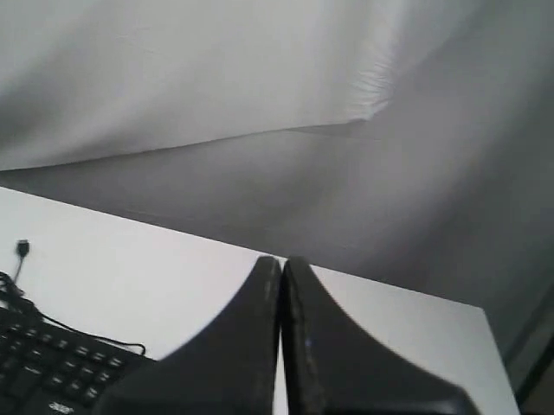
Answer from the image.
Operator: How much should the hand move up or down, in its own frame, to line up with the keyboard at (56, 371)? Answer in inches.
Robot: Down 9.4 inches.
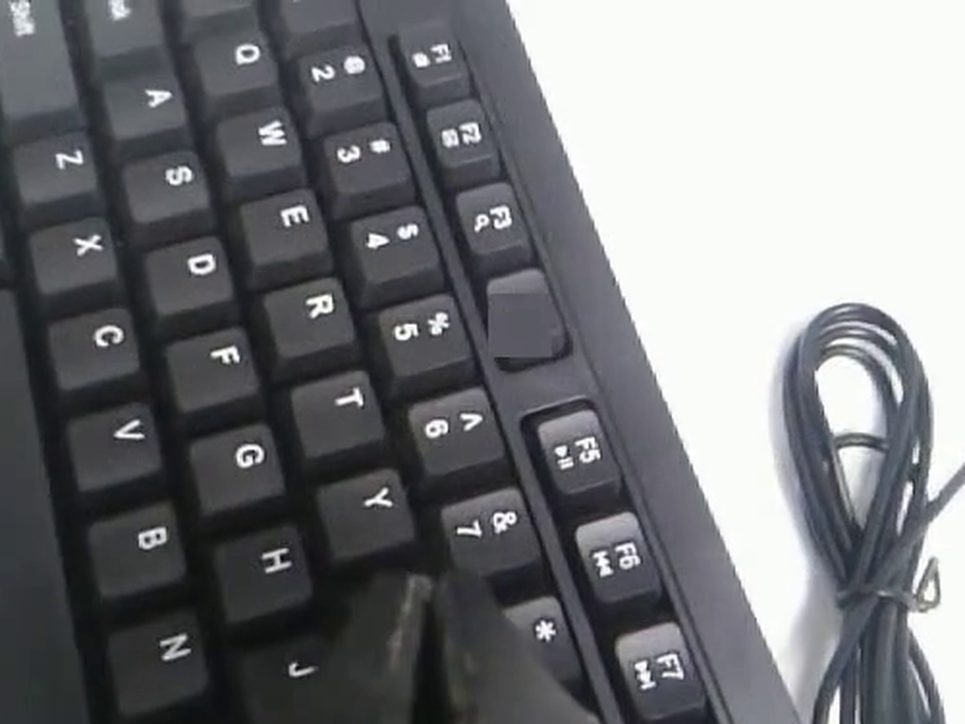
Operator: How much should the hand move up or down, in its own frame, to line up with the keyboard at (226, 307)? Answer in inches.
Robot: Up 1.3 inches.
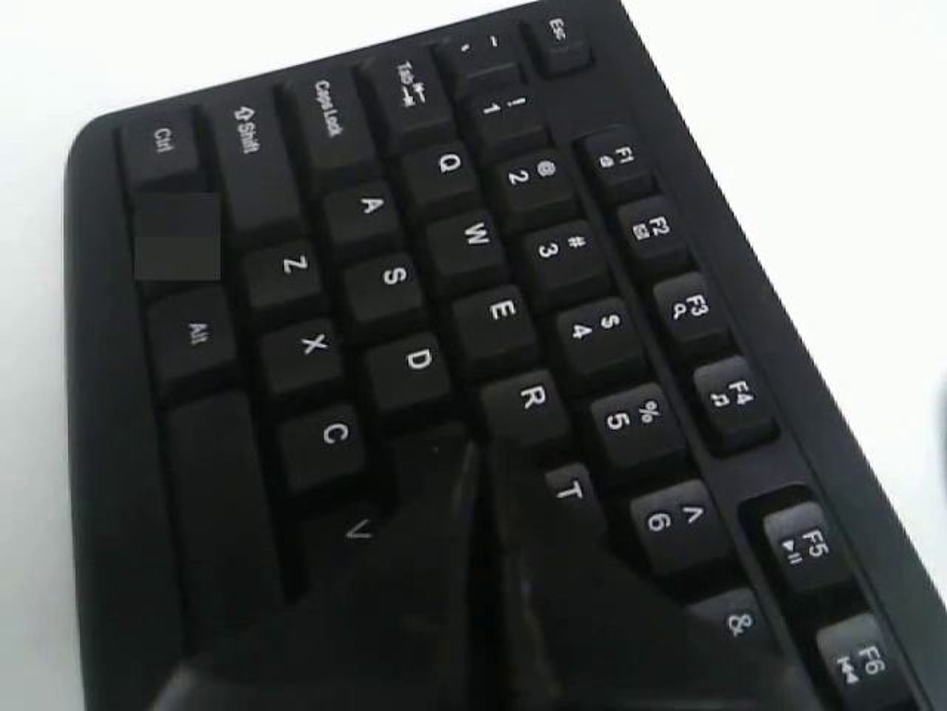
Operator: How much should the hand move up or down, in its own frame, to line up with the keyboard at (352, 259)? Answer in inches.
Robot: Up 1.3 inches.
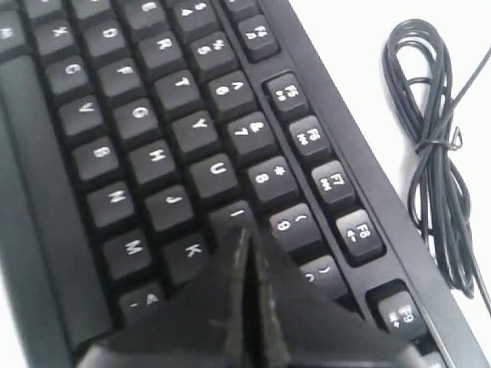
Operator: How much should the hand move up or down, in its own frame, to line up with the keyboard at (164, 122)? Answer in inches.
Robot: Up 1.6 inches.
